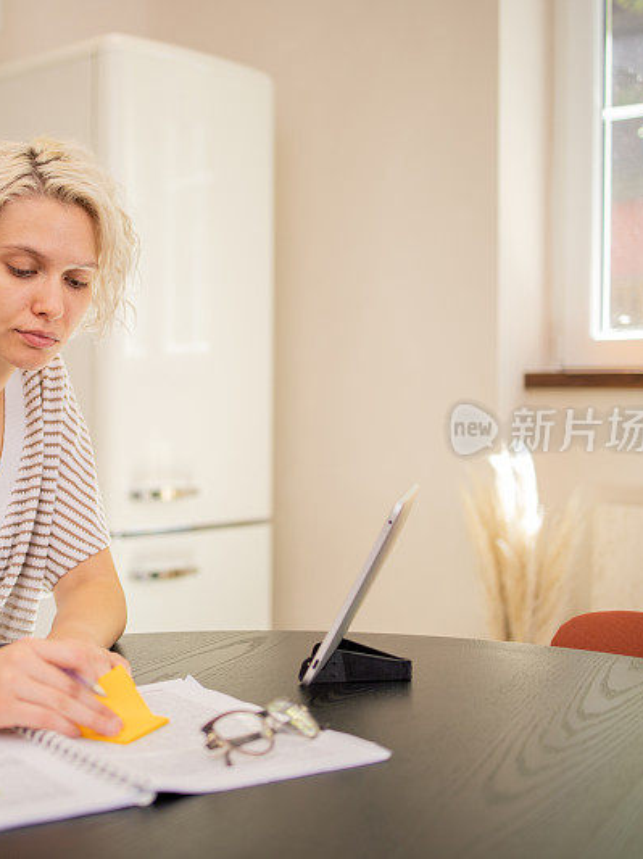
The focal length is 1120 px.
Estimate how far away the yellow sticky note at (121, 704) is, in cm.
99.1
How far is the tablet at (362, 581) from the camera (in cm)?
111.4
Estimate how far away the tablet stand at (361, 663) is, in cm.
118.8
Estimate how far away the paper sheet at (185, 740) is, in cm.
90.4
